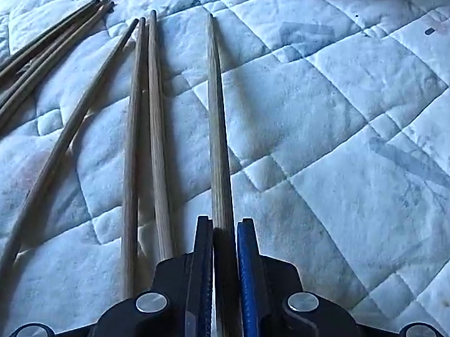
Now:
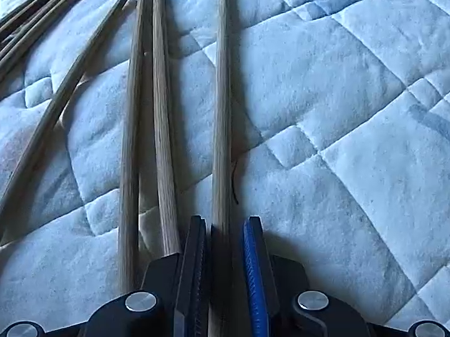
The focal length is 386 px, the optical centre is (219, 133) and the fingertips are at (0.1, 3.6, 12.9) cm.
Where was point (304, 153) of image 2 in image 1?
[276, 179]
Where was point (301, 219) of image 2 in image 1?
[271, 232]
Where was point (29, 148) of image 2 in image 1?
[44, 171]
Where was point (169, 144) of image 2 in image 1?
[163, 169]
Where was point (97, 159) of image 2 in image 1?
[102, 181]
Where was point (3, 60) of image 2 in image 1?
[17, 92]
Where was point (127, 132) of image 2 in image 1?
[128, 159]
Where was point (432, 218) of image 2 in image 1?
[382, 233]
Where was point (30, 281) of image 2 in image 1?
[46, 280]
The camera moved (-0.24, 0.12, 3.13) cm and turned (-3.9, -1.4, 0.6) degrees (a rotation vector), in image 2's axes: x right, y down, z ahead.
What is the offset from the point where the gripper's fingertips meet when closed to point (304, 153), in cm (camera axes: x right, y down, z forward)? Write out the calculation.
Match in image 1: (276, 179)
Lens distortion: too large to triangulate
Depth by eye: about 14.6 cm
Right of the camera = (x - centre x) * depth / focal length = (304 - 219) * 14.6 / 386 = 3.2 cm
Down from the camera = (y - centre y) * depth / focal length = (153 - 133) * 14.6 / 386 = 0.8 cm
Offset = (right, down, depth) - fingertips = (3.2, 0.8, 14.6) - (0.1, 3.6, 12.9) = (3.1, -2.8, 1.7) cm
Would closing now pinch that exact spot? no
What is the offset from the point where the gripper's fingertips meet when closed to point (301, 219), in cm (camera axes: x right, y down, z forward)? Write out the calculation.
Match in image 1: (271, 232)
Lens distortion: too large to triangulate
Depth by eye: about 12.9 cm
Right of the camera = (x - centre x) * depth / focal length = (301 - 219) * 12.9 / 386 = 2.7 cm
Down from the camera = (y - centre y) * depth / focal length = (219 - 133) * 12.9 / 386 = 2.9 cm
Offset = (right, down, depth) - fingertips = (2.7, 2.9, 12.9) - (0.1, 3.6, 12.9) = (2.6, -0.7, 0.0) cm
Would closing now pinch that exact spot? maybe
